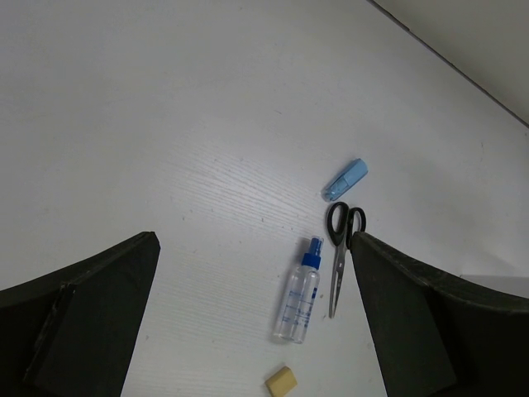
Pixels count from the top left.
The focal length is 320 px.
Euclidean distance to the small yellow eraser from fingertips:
30.2 cm
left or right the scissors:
right
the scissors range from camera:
44.7 cm
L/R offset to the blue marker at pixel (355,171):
right by 13.5 cm
